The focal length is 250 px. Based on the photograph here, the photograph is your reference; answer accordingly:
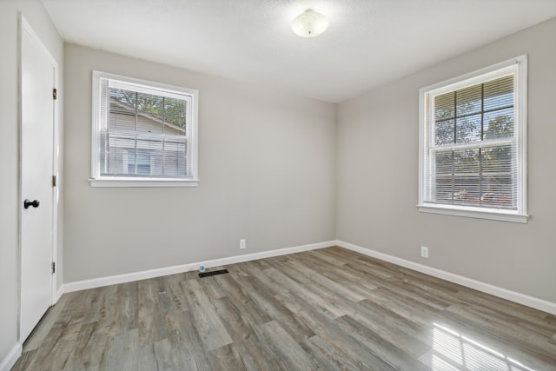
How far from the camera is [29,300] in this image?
1.84 meters

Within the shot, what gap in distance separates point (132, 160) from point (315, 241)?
308cm

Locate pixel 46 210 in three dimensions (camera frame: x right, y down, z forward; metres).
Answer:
(-2.02, 0.22, 2.16)

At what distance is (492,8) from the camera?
2.08 metres

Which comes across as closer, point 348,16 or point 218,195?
point 348,16

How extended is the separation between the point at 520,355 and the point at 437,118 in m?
2.53

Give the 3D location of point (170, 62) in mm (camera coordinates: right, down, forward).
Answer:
(-1325, -1523, 3059)

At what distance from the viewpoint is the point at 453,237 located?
2.93 m

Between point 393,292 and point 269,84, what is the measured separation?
3.21 m

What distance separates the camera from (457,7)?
81.7 inches

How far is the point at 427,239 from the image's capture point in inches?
125

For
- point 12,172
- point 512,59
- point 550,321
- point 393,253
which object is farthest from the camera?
point 393,253

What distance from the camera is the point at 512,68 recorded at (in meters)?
2.50

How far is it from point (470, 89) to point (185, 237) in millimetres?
3881

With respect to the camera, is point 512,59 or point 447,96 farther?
point 447,96

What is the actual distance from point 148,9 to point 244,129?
1.78 m

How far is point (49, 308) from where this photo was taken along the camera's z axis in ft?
7.42

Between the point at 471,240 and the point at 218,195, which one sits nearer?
the point at 471,240

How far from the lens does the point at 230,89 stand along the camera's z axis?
354cm

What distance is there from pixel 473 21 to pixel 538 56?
0.73 meters

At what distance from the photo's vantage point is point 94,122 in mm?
2727

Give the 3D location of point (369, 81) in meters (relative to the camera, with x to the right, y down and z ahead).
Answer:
(1.34, -1.52, 3.62)

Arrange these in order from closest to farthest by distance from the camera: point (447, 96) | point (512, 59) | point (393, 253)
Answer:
point (512, 59)
point (447, 96)
point (393, 253)
